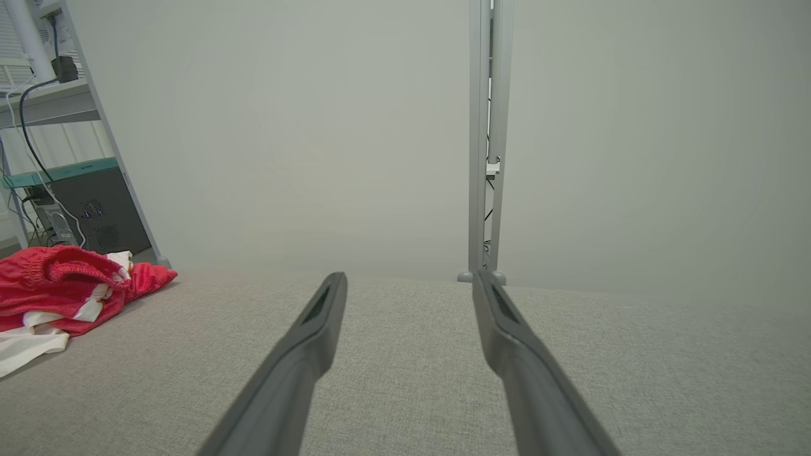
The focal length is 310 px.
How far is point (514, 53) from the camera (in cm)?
55.6
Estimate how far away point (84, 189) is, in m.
1.435
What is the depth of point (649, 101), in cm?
52.5
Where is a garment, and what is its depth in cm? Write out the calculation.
Position in the image: (68, 285)
Edge pixels: (54, 247), (90, 329)
Size in pixels = √((90 - 54)² + (329 - 247)²) = 90 px
Actual size ≈ 11.1 cm
Distance = focal length · actual size / size in pixels = 310 · 11.1 / 90 = 38.2 cm
